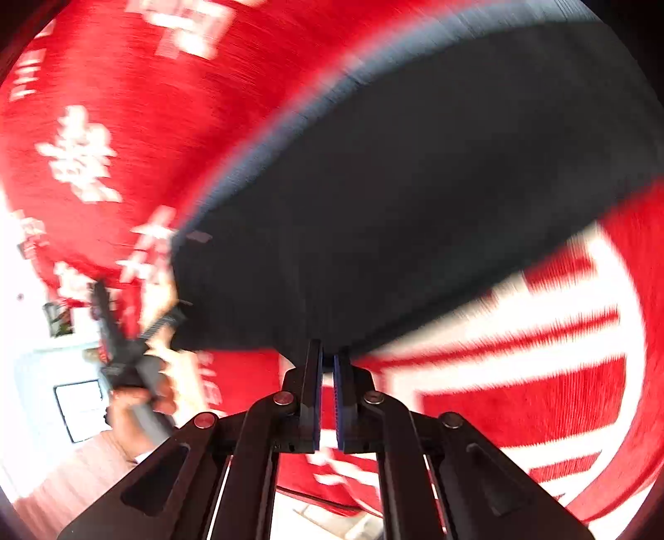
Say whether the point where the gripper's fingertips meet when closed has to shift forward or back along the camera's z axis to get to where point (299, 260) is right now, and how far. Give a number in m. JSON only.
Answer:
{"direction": "forward", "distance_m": 0.067}

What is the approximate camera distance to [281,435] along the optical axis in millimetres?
67

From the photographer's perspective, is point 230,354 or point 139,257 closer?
point 230,354

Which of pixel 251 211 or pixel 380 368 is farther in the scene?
pixel 251 211

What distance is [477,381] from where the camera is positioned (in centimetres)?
12.0

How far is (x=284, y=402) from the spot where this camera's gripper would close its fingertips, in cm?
5.5

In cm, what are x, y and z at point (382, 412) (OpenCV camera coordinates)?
(1.7, 3.9, 6.9)

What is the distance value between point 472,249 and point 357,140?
0.108 meters

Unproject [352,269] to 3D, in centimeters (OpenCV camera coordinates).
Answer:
(1.7, -0.9, 16.4)

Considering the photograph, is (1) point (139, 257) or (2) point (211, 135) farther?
(1) point (139, 257)

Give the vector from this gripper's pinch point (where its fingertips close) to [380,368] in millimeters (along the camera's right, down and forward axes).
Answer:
(34, 19, 29)

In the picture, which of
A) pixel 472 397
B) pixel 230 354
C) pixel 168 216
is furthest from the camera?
pixel 168 216

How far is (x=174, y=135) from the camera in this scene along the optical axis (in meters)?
0.239

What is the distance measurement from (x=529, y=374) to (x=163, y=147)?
422mm

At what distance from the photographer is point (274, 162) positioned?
8.36 inches

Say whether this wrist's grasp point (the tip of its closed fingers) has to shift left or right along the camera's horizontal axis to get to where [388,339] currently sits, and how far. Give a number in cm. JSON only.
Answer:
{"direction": "right", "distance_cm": 3.6}

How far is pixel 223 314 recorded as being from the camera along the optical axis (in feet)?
0.849

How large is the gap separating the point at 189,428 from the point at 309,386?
45 millimetres

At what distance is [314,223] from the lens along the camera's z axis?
0.187 m

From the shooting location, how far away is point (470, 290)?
0.375ft

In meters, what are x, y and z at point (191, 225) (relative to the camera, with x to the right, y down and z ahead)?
(-0.172, -0.075, 0.287)

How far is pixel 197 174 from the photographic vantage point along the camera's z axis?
1.077ft

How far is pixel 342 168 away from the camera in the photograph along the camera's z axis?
167mm

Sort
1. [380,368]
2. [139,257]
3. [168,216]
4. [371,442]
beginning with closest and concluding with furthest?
[371,442] → [380,368] → [168,216] → [139,257]

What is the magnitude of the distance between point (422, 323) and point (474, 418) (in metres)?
0.069

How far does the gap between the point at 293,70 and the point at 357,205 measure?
192 mm

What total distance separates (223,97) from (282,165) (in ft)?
0.417
